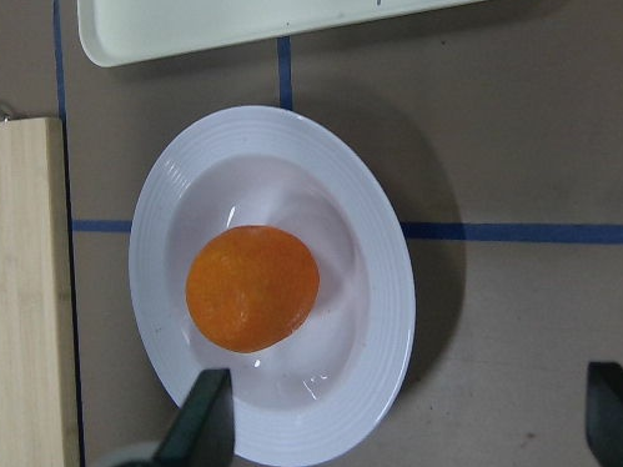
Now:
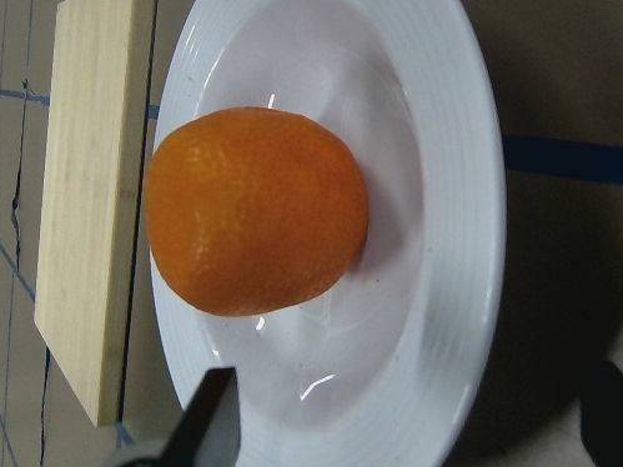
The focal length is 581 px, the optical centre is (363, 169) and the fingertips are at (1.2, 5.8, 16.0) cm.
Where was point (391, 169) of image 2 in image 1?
[326, 246]
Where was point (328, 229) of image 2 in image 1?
[307, 289]
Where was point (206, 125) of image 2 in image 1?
[229, 245]
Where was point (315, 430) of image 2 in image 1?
[316, 402]
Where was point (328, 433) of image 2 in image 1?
[328, 400]
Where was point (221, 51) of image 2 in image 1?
[185, 188]
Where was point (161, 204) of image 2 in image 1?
[211, 295]
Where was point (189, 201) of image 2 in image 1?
[234, 291]
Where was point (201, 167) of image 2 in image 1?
[238, 271]
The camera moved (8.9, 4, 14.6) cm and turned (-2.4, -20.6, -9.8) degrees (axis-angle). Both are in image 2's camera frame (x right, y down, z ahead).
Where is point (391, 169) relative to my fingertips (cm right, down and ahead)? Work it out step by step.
Same point in image 1: (326, 246)
Lens distortion: small
With the camera's turn undone = (326, 246) rotated by (2.4, 20.6, 9.8) degrees = (528, 234)
Parallax in x = 528 - 391 = 137 px
Pixels from centre = 528 - 363 = 165 px
Depth = (focal length * move right - pixels from centre * move ahead) / parallax = (581 * 8.9 - 165 * 14.6) / 137 = (5170.9 - 2409) / 137 = 2761.9 / 137 = 20.2 cm
Right of the camera = (x - centre x) * depth / focal length = (391 - 363) * 20.2 / 581 = 1.0 cm
Down from the camera = (y - centre y) * depth / focal length = (169 - 169) * 20.2 / 581 = 0.0 cm
Offset = (right, down, depth) - fingertips = (1.0, 0.0, 20.2) - (1.2, 5.8, 16.0) = (-0.2, -5.8, 4.2) cm
Between the fingers? no
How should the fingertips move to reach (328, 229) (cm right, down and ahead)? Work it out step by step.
Same point in image 1: (307, 289)
Lens distortion: small
With the camera's turn undone = (307, 289) rotated by (2.4, 20.6, 9.8) degrees = (500, 273)
Parallax in x = 500 - 328 = 172 px
Pixels from centre = 500 - 363 = 137 px
Depth = (focal length * move right - pixels from centre * move ahead) / parallax = (581 * 8.9 - 137 * 14.6) / 172 = (5170.9 - 2000.2) / 172 = 3170.7 / 172 = 18.4 cm
Right of the camera = (x - centre x) * depth / focal length = (328 - 363) * 18.4 / 581 = -1.1 cm
Down from the camera = (y - centre y) * depth / focal length = (229 - 169) * 18.4 / 581 = 1.9 cm
Offset = (right, down, depth) - fingertips = (-1.1, 1.9, 18.4) - (1.2, 5.8, 16.0) = (-2.3, -3.9, 2.4) cm
Between the fingers? no
